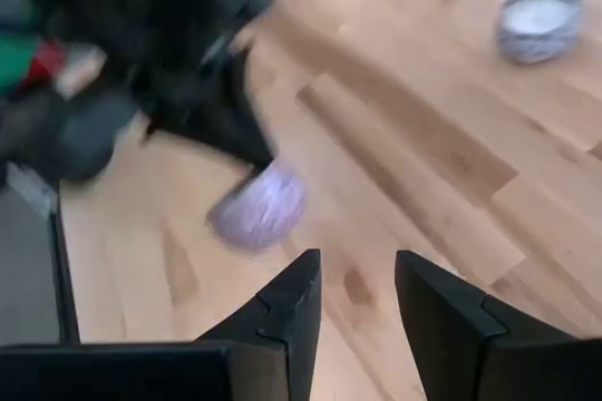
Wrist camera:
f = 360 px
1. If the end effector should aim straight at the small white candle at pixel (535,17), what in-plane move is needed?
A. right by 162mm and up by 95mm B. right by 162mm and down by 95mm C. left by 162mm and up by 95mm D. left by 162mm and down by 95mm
A. right by 162mm and up by 95mm
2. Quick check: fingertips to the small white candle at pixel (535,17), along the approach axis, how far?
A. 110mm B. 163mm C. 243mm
C. 243mm
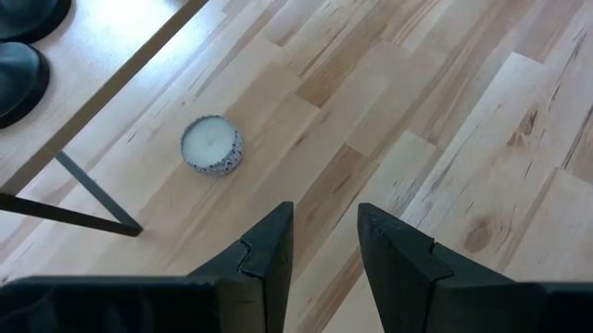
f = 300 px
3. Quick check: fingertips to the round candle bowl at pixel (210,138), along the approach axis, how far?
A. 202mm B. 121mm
A. 202mm
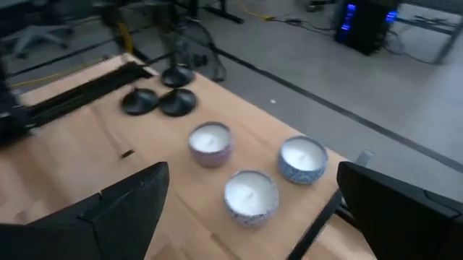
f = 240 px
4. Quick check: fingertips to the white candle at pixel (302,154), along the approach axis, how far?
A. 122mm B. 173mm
B. 173mm
